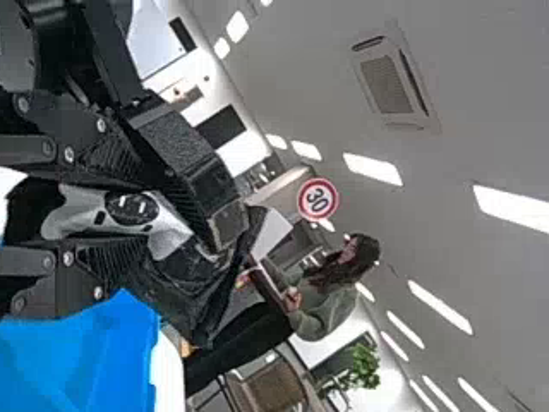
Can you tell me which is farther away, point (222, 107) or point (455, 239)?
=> point (222, 107)
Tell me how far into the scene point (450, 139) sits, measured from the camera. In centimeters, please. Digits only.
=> 302
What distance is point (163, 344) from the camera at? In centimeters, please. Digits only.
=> 71
